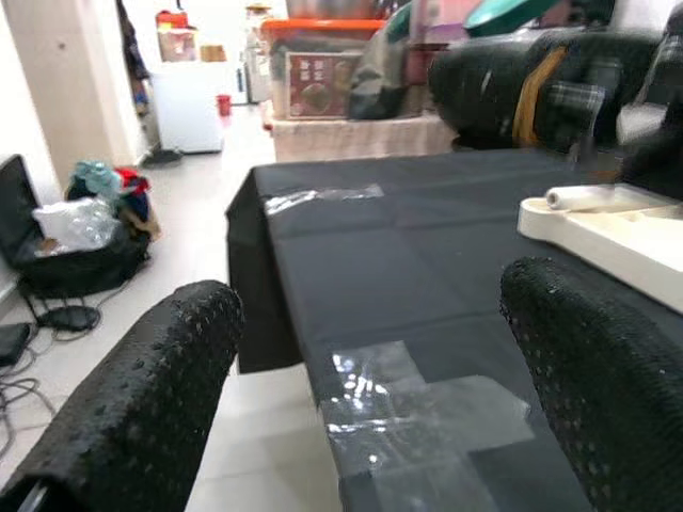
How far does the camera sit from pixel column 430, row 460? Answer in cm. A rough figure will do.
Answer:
22 centimeters, roughly.
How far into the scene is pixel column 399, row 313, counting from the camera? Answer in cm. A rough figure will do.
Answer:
35 centimeters.
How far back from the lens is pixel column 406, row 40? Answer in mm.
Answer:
Maybe 1131 millimeters.
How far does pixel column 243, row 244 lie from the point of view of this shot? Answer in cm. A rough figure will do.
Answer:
76 centimeters or so.
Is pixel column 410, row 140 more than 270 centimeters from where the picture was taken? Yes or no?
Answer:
no
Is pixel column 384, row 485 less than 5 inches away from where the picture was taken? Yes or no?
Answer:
no
